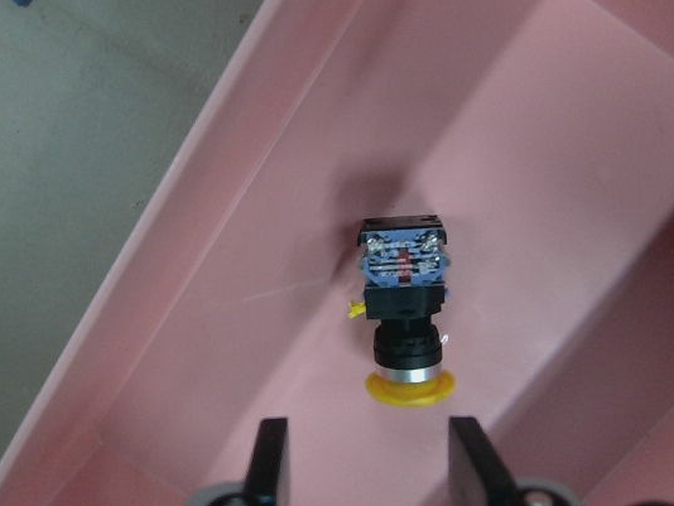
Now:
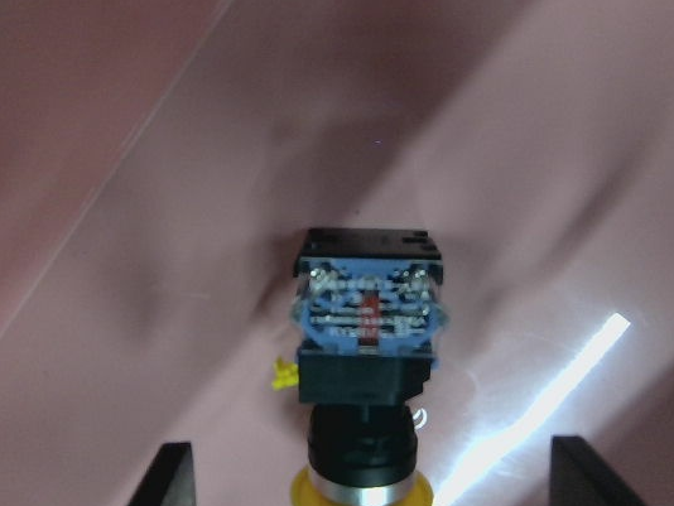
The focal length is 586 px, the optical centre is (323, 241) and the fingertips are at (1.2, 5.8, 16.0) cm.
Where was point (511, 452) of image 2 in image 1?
[508, 356]
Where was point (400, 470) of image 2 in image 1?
[431, 358]
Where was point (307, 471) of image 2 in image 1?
[375, 372]
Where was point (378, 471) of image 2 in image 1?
[417, 359]
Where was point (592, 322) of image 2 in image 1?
[552, 266]
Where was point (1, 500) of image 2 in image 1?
[174, 413]
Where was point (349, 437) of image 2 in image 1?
[398, 340]
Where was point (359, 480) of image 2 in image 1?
[407, 365]
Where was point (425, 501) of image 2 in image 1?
[449, 380]
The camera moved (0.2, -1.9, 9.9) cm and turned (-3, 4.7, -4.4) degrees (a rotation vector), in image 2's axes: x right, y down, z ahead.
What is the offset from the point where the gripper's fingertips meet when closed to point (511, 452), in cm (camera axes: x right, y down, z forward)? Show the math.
Same point in image 1: (508, 356)
Lens distortion: small
Without the rotation = (508, 356) rotated by (3, -4.7, 4.4) degrees = (447, 334)
Shift in y = 334 - 452 = -118 px
Pixels from centre = 334 - 241 = 93 px
Depth = (focal length * move down - pixels from centre * move ahead) / shift = (586 * (-1.9) - 93 * 9.9) / (-118) = (-1113.4 - 920.7) / (-118) = -2034.1 / (-118) = 17.2 cm
Right of the camera = (x - centre x) * depth / focal length = (511 - 323) * 17.2 / 586 = 5.5 cm
Down from the camera = (y - centre y) * depth / focal length = (452 - 241) * 17.2 / 586 = 6.2 cm
From the fingertips = (right, down, depth) - fingertips = (5.5, 6.2, 17.2) - (1.2, 5.8, 16.0) = (4.3, 0.4, 1.2) cm
Between the fingers? maybe
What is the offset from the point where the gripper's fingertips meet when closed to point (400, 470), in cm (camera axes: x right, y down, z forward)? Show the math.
Same point in image 1: (431, 358)
Lens distortion: small
Without the rotation = (431, 358) rotated by (3, -4.7, 4.4) degrees = (373, 331)
Shift in y = 331 - 470 = -139 px
Pixels from centre = 331 - 241 = 90 px
Depth = (focal length * move down - pixels from centre * move ahead) / shift = (586 * (-1.9) - 90 * 9.9) / (-139) = (-1113.4 - 891) / (-139) = -2004.4 / (-139) = 14.4 cm
Right of the camera = (x - centre x) * depth / focal length = (400 - 323) * 14.4 / 586 = 1.9 cm
Down from the camera = (y - centre y) * depth / focal length = (470 - 241) * 14.4 / 586 = 5.6 cm
From the fingertips = (right, down, depth) - fingertips = (1.9, 5.6, 14.4) - (1.2, 5.8, 16.0) = (0.7, -0.2, -1.6) cm
Between the fingers? yes
